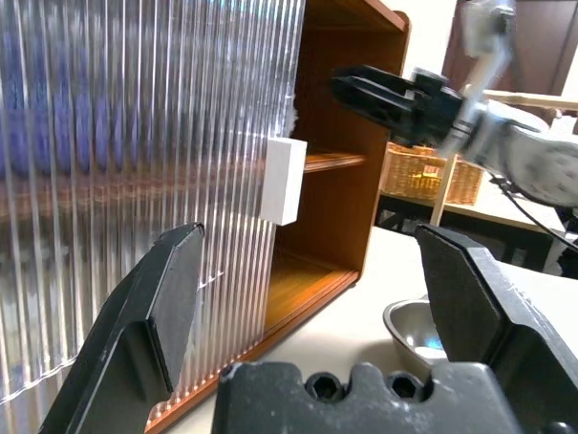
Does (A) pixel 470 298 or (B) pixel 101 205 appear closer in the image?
(A) pixel 470 298

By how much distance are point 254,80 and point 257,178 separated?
2.34 inches

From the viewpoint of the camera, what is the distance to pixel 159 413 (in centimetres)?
22.7

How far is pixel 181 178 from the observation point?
0.19 meters

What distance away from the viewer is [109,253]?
6.47 inches

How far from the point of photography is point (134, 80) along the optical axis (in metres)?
0.15

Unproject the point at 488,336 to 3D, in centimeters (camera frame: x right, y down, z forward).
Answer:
(3.9, 2.3, 7.2)

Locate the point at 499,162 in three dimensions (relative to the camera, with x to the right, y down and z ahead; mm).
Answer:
(187, -49, 332)

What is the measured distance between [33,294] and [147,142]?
7.6cm

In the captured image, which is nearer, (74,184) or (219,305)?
(74,184)

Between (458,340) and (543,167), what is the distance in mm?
288

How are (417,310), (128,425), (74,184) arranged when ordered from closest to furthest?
(128,425) → (74,184) → (417,310)

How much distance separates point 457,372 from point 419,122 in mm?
311

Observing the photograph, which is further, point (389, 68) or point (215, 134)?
point (389, 68)

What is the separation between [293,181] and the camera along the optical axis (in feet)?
0.79

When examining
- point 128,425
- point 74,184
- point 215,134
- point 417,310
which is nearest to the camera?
point 128,425

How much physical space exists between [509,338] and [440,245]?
0.03 metres

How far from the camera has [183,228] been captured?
10.3cm

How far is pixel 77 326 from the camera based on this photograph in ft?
0.53

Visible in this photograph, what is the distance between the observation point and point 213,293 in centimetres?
23.9

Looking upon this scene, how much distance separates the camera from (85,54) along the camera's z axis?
133 millimetres

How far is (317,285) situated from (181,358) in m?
0.37

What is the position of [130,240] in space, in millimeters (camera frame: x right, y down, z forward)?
(-73, 11, 172)
